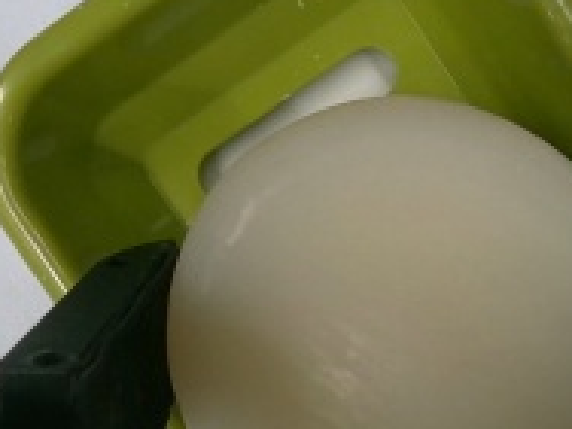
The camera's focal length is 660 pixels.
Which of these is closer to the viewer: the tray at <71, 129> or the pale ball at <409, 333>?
The pale ball.

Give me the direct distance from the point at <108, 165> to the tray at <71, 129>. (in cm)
1.1cm.

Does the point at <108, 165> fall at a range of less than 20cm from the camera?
Yes.

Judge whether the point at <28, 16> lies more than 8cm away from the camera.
Yes.

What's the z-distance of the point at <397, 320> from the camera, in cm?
7.3cm.

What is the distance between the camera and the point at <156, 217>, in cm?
12.7cm.

